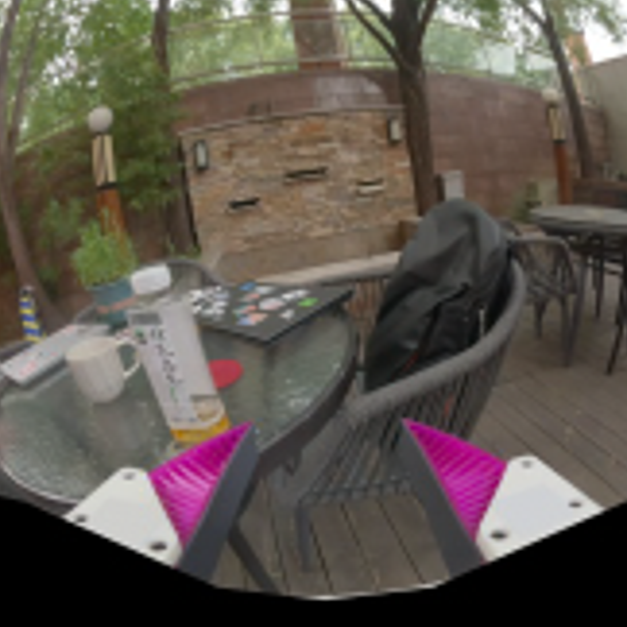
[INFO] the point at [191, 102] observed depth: 292 centimetres
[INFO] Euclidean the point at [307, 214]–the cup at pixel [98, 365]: 340 centimetres
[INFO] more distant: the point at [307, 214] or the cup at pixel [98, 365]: the point at [307, 214]
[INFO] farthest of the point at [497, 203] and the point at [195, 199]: the point at [497, 203]
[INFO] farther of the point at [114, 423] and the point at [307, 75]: the point at [307, 75]
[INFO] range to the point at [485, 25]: 300 centimetres
